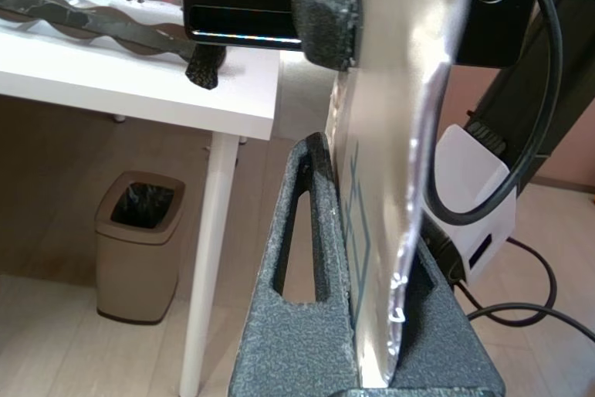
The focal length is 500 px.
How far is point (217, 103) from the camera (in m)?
0.621
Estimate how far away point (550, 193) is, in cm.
226.5
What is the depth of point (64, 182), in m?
1.475
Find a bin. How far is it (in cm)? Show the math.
Pixel: (136, 222)
Edge pixels: (131, 322), (142, 171)
Apparent span = sqrt((142 - 131)^2 + (322 - 171)^2) = 151 px
Physical span: about 34.7 cm
Distance = focal length * physical span / apparent span = 500 * 34.7 / 151 = 114.9 cm
